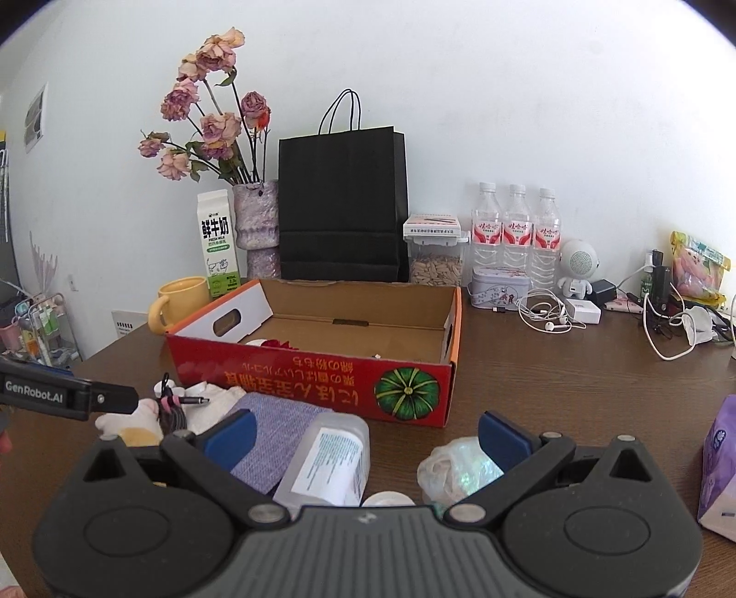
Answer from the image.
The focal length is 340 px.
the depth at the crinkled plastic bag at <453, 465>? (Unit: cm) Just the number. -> 19.4
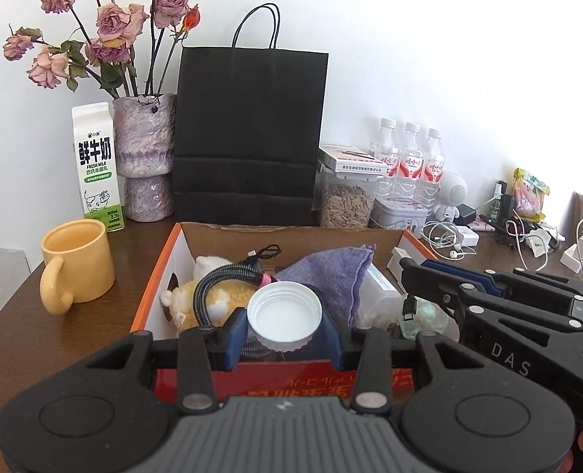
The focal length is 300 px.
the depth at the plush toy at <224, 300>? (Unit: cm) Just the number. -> 25.1
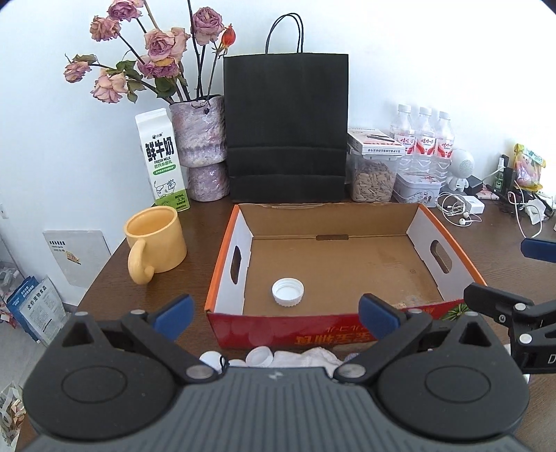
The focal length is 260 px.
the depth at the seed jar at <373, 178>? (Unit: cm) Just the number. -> 53.1
